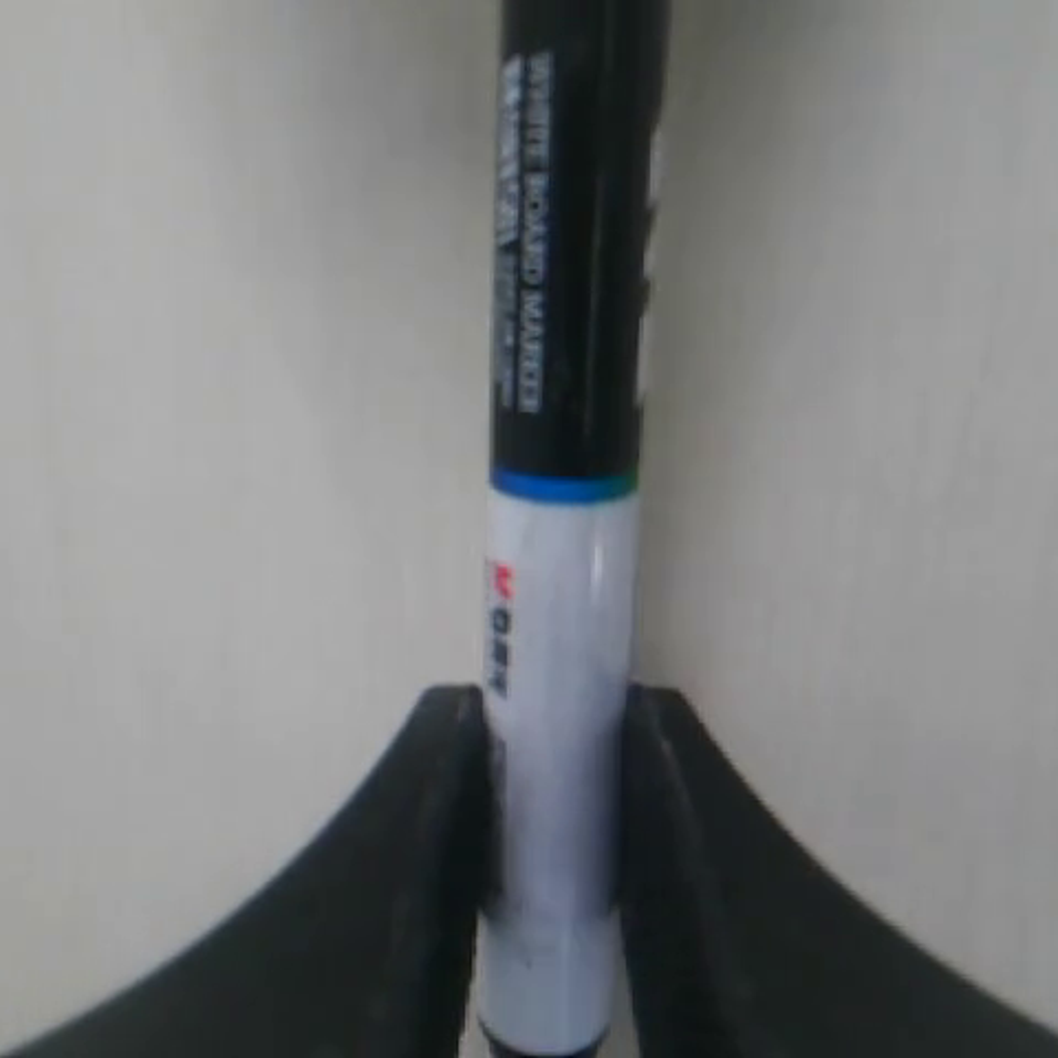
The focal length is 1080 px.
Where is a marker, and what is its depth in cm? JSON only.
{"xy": [583, 60], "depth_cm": 8.7}
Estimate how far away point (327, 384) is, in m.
0.142
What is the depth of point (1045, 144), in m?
0.105
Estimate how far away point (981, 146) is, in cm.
10.8
